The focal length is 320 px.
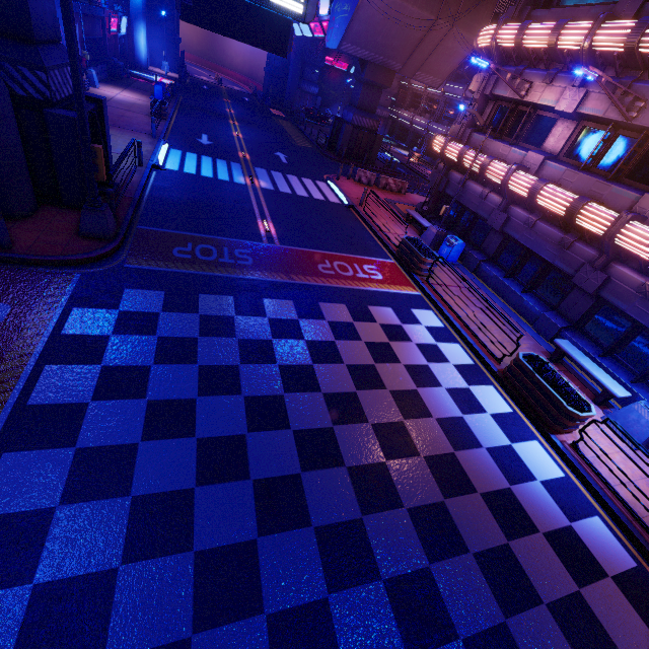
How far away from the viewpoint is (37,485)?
4750 millimetres

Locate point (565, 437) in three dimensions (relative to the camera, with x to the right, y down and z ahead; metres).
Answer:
(6.32, 2.97, 8.52)

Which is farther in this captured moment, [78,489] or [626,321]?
[626,321]

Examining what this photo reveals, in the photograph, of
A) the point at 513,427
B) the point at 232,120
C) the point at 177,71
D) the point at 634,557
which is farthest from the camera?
the point at 177,71

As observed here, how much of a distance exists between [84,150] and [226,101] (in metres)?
38.4

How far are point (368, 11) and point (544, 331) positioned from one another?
83.4 feet

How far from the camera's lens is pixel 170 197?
45.1 ft

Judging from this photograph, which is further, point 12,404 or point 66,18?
point 66,18

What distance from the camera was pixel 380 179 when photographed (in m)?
24.7

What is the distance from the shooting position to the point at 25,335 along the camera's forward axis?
21.8 ft

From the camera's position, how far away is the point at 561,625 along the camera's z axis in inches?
206

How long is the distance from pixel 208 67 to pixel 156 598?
8832 cm

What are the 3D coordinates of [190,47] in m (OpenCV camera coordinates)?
(-28.36, -58.55, 68.50)

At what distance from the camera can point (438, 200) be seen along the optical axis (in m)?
19.2

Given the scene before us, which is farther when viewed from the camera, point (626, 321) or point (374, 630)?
point (626, 321)

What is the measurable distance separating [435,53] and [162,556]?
35.1 meters

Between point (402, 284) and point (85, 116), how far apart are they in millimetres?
11152

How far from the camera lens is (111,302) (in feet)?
26.3

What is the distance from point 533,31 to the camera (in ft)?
42.1

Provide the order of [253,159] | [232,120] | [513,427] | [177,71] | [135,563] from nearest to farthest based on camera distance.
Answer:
[135,563] < [513,427] < [253,159] < [232,120] < [177,71]

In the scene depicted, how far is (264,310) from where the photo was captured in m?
9.47

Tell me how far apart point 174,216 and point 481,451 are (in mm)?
12797

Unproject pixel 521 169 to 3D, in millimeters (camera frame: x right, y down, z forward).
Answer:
(8163, -6400, 13430)
